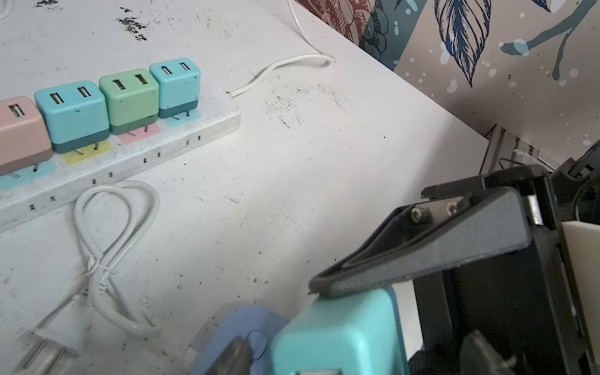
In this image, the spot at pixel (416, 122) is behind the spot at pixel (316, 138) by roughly 78 millimeters.
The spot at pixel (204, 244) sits 336 millimeters from the camera.
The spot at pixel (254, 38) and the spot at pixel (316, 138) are 197 millimeters apart.
